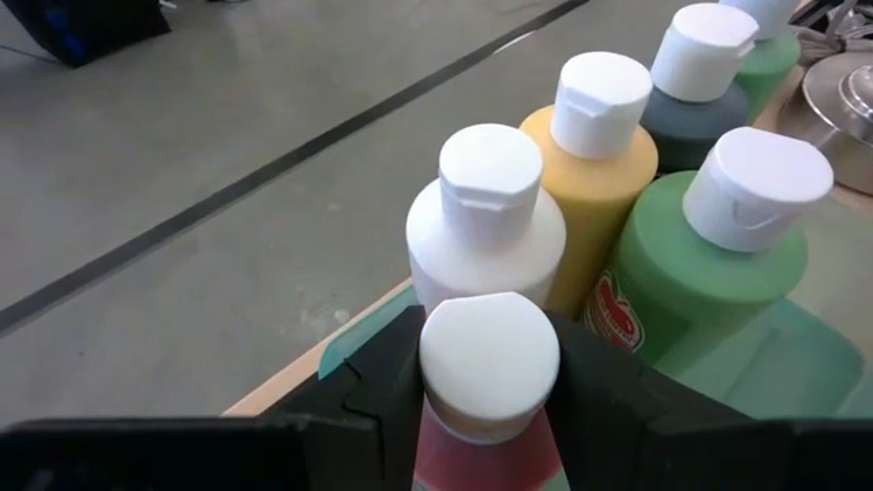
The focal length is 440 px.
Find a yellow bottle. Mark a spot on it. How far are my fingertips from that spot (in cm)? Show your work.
Where the fingertips would meet: pixel (481, 326), depth: about 11.0 cm
Yellow bottle: pixel (598, 149), depth: about 14.3 cm
Ahead = object depth - fingertip depth = 14.3 - 11.0 = 3.3 cm
Right of the fingertips: about 4.1 cm
Down from the fingertips: about -5.1 cm
Distance = sqrt(ahead^2 + right^2 + down^2) = sqrt(3.3^2 + 4.1^2 + (-5.1)^2) = 7.3 cm
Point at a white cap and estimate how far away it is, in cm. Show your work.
Location: (765, 175)
Opposite edges: (713, 147), (790, 224)
Span in pixels = sqrt((790 - 713)^2 + (224 - 147)^2) = 109 px
Physical span: about 2.8 cm
Distance = focal length * physical span / span in pixels = 440 * 2.8 / 109 = 11.3 cm
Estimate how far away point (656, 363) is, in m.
0.170
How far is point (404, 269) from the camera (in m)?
1.312
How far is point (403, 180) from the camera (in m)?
1.513
